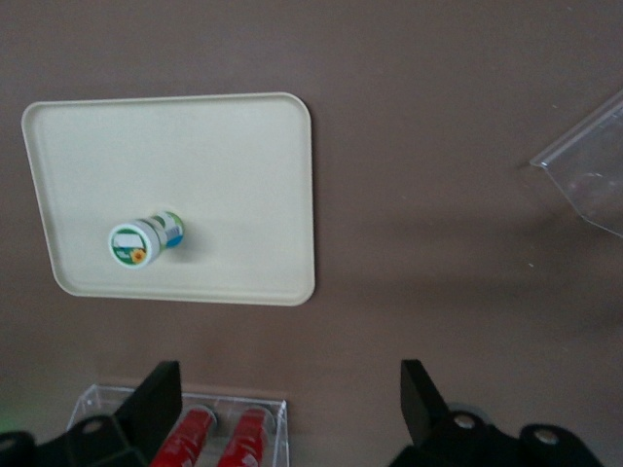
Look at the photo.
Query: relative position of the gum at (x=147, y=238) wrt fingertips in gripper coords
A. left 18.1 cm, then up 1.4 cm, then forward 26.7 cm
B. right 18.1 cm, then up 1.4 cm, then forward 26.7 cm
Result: A
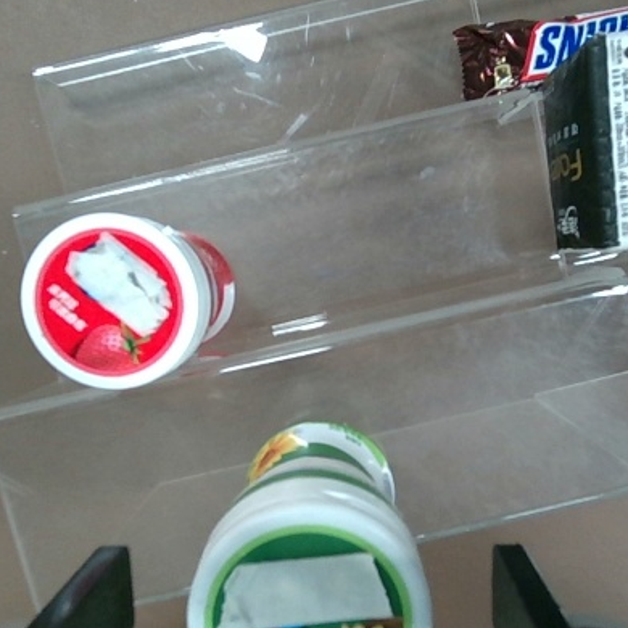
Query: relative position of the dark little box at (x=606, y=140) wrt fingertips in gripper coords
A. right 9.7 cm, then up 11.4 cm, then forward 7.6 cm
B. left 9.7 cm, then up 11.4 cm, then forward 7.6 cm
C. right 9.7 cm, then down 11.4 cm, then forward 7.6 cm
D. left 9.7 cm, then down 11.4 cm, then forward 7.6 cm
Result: A
